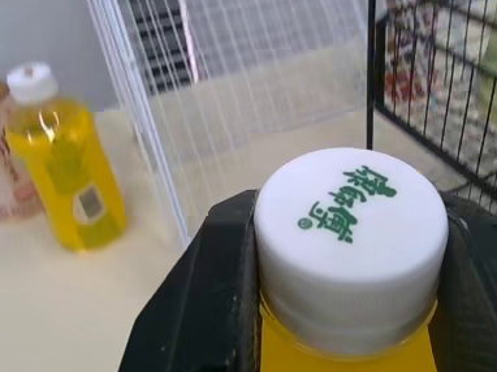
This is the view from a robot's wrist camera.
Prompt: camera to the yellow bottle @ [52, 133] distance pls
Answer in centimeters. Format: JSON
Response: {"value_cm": 36.3}

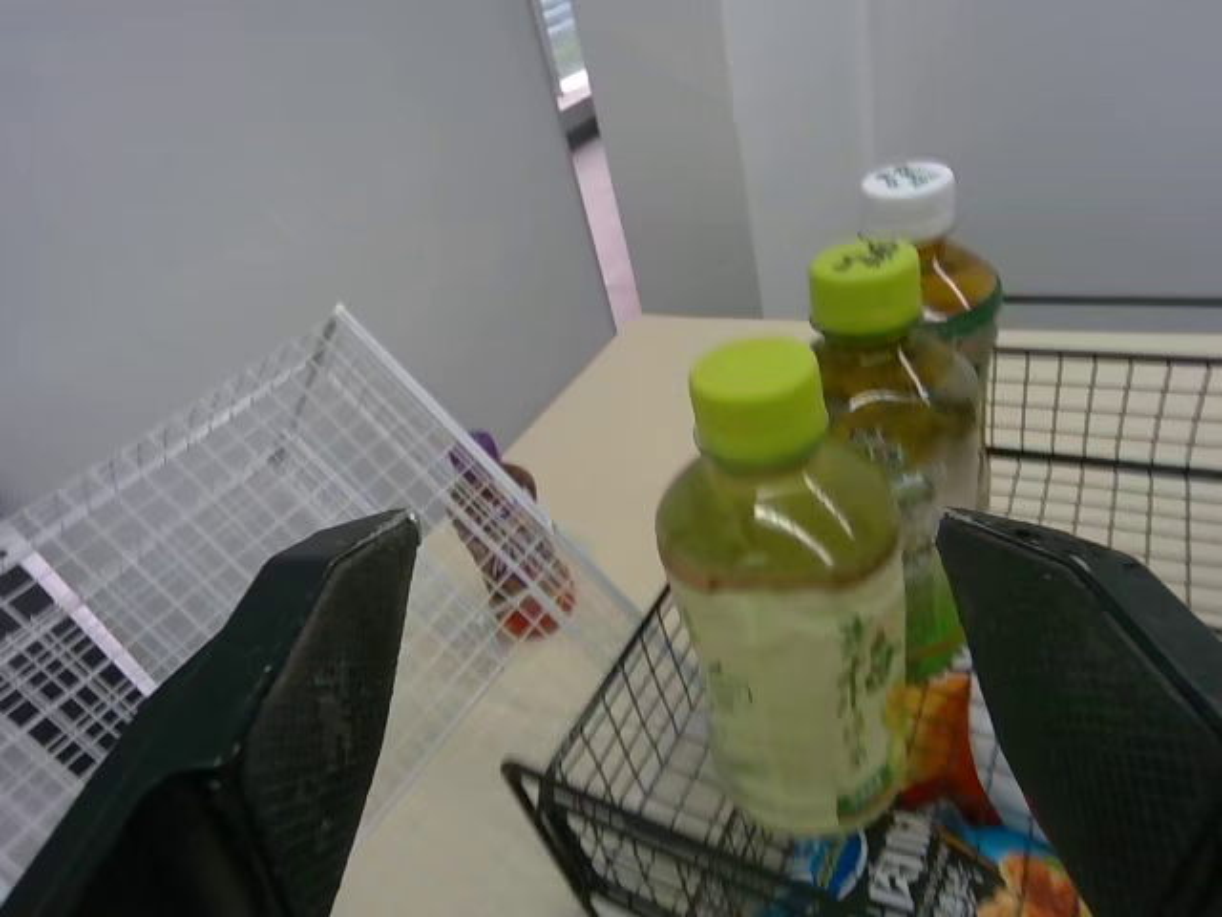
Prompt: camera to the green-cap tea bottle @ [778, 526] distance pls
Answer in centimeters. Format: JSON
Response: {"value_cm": 19.7}

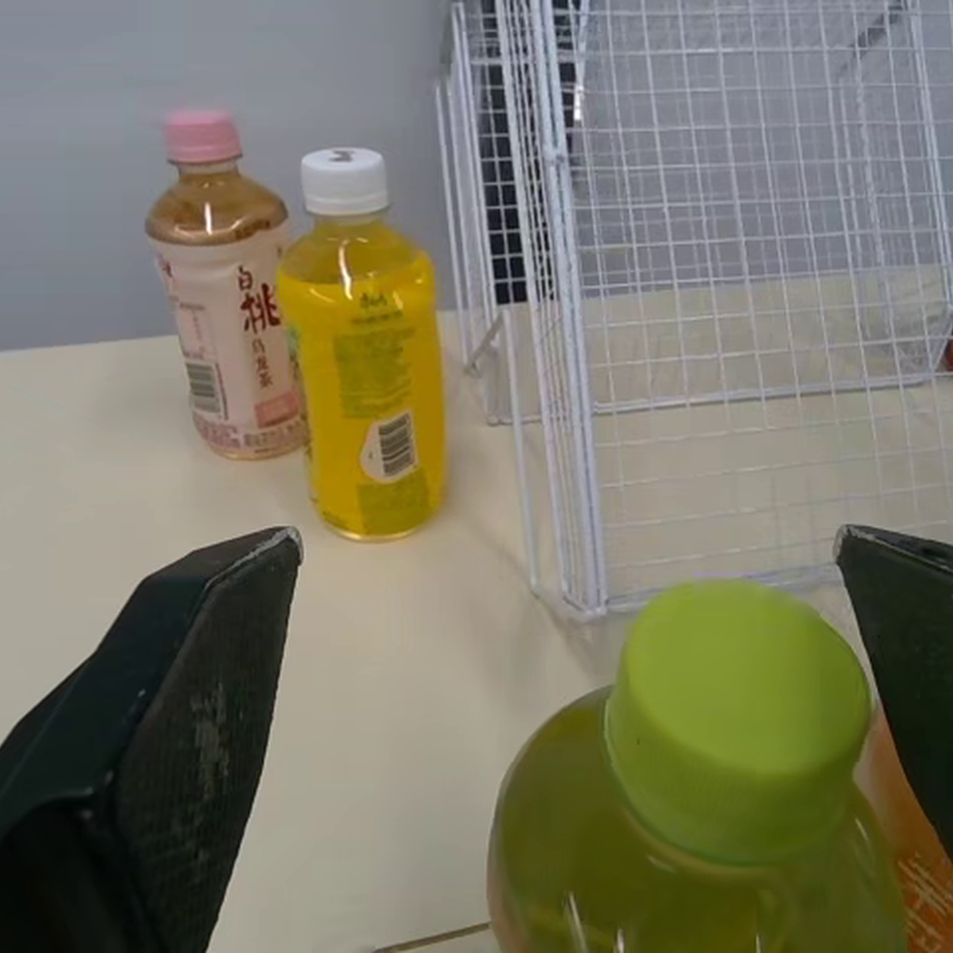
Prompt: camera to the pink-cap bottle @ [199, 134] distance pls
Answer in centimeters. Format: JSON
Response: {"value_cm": 32.0}

